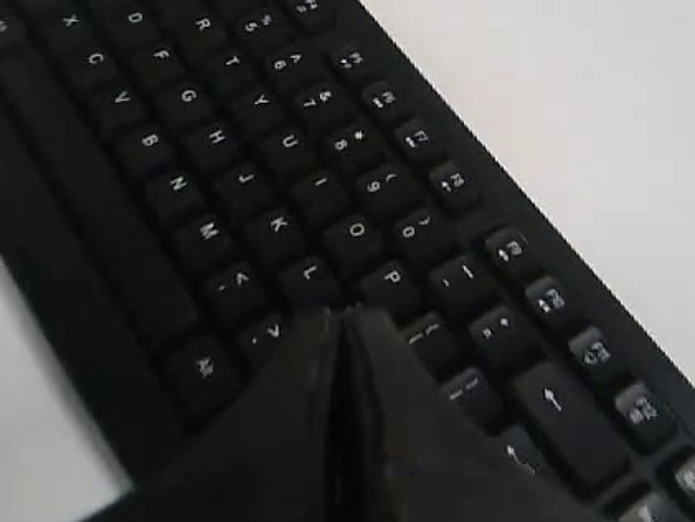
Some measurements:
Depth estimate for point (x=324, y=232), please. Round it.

24 centimetres

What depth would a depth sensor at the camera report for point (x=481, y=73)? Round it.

29 centimetres

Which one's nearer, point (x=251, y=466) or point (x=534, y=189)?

Point (x=251, y=466)

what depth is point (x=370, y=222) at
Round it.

25 centimetres

